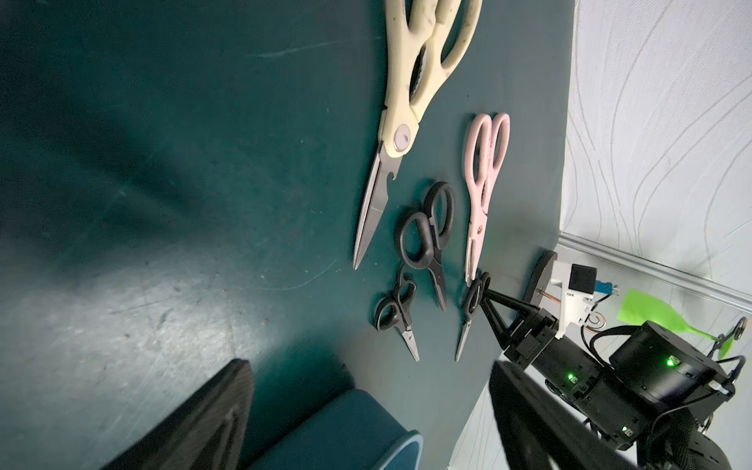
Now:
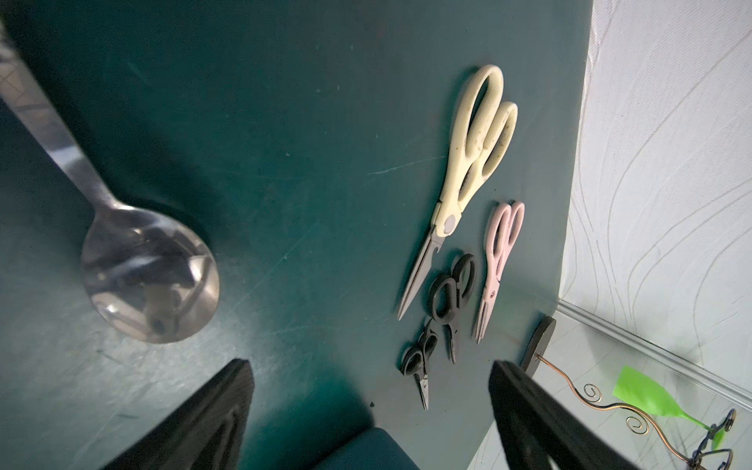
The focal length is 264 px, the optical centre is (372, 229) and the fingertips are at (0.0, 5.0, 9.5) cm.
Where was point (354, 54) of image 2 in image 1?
out of view
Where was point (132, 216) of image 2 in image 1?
out of view
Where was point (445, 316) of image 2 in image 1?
[422, 259]
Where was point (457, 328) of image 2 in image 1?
[439, 271]
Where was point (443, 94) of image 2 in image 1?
out of view
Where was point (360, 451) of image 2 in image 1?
[341, 415]
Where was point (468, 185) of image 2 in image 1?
[422, 81]
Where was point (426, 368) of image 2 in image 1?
[406, 319]
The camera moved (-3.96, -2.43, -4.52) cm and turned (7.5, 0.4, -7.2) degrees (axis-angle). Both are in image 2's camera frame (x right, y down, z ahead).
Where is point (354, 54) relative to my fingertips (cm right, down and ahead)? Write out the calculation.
Match in image 1: out of view, so can't triangulate
Estimated depth ~ 12.4 cm
Right of the camera ~ -0.8 cm
Down from the camera ~ -7.7 cm
Offset = (right, down, depth) - fingertips = (-0.8, -7.7, 12.4) - (0.0, 5.0, 9.5) = (-0.8, -12.7, 2.9) cm
Between the fingers? no
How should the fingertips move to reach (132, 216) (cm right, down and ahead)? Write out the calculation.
Match in image 1: out of view, so can't triangulate
Estimated depth ~ 8.9 cm
Right of the camera = (x - centre x) * depth / focal length = (132 - 372) * 8.9 / 264 = -8.1 cm
Down from the camera = (y - centre y) * depth / focal length = (216 - 229) * 8.9 / 264 = -0.4 cm
Offset = (right, down, depth) - fingertips = (-8.1, -0.4, 8.9) - (0.0, 5.0, 9.5) = (-8.1, -5.4, -0.6) cm
Between the fingers? no
